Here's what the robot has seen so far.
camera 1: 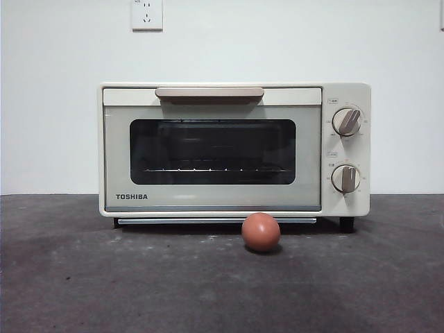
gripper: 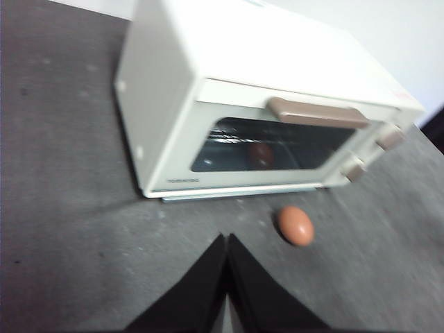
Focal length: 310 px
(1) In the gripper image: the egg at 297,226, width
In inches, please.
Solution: 1.8 in.
